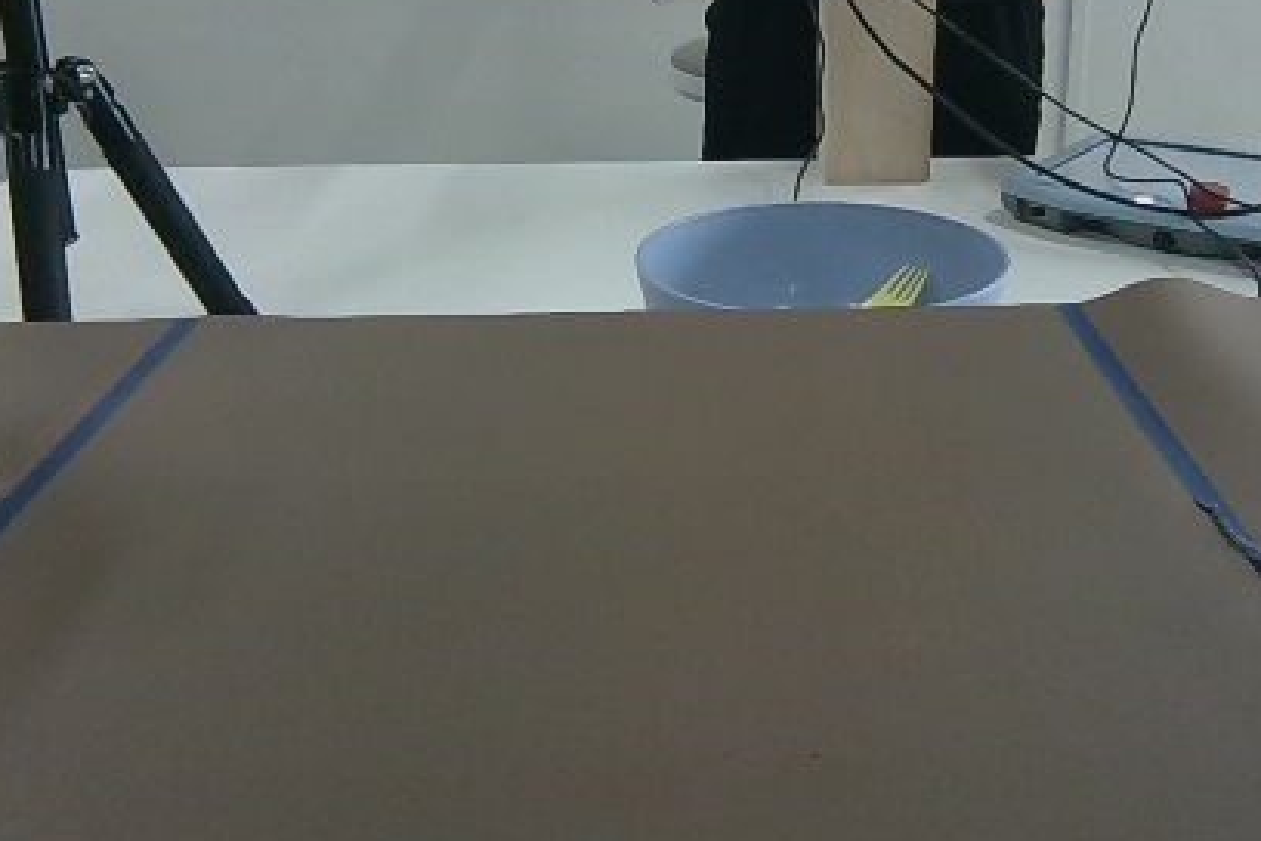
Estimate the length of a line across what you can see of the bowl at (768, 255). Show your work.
Real size ≈ 19.5 cm
Opposite edges: (638, 255), (1006, 255)
Size in pixels = 1006 - 638 = 368 px
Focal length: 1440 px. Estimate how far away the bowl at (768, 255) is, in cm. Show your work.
Distance from the camera = focal length · real size / size in pixels = 1440 · 19.5 / 368 = 76.3 cm
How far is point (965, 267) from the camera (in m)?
0.789
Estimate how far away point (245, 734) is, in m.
0.364
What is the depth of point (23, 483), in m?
0.494
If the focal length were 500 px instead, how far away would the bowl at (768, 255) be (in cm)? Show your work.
Distance from the camera = focal length · real size / size in pixels = 500 · 19.5 / 368 = 26.5 cm
